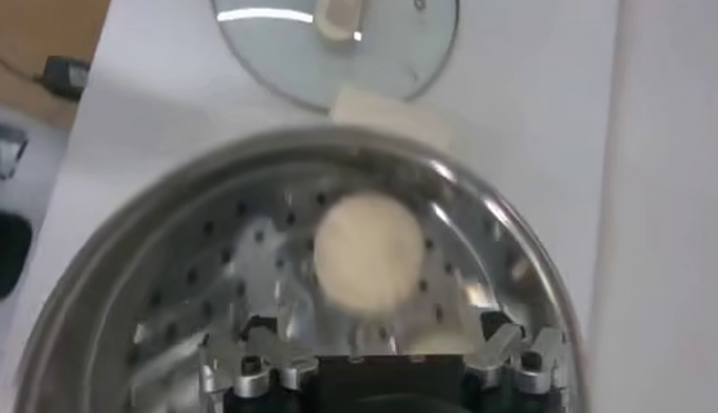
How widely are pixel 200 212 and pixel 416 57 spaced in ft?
1.072

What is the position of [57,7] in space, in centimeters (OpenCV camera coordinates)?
(-76.2, -50.3, 107.5)

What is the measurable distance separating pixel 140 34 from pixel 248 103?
0.130 metres

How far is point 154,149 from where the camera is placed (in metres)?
0.422

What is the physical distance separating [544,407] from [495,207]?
13.0 centimetres

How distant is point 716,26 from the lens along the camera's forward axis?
0.533m

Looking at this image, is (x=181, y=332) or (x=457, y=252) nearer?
(x=181, y=332)

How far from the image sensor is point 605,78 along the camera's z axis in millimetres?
554

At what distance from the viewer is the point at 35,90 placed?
103.4 cm

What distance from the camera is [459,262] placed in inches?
11.63

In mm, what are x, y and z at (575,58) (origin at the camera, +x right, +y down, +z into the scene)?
(277, -189, 547)

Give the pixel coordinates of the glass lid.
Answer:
[264,25]

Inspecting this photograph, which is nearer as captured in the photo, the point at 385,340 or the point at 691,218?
the point at 385,340

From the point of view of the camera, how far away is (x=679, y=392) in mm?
490

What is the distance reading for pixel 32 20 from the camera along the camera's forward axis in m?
1.058

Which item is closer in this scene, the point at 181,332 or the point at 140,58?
the point at 181,332

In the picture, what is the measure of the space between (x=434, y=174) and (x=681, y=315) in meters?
0.449

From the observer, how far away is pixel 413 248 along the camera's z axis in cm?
24.9
